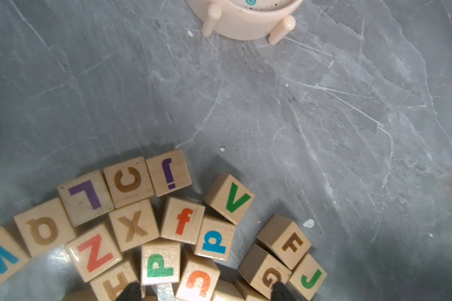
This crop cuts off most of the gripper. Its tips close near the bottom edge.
What is the lateral distance, with direction, from the gripper tips to the wooden block seen at (230, 198)? Reply in plain English.
Answer: Centering the tool tip on the wooden block seen at (230, 198) calls for a sideways translation of 17 mm right.
Along the gripper's pointing direction, how far is the fingertip plane from the wooden block seen at (230, 198)? Reply in plain English.
Answer: The wooden block seen at (230, 198) lies ahead of the gripper tips, along the gripper axis, by 92 mm.
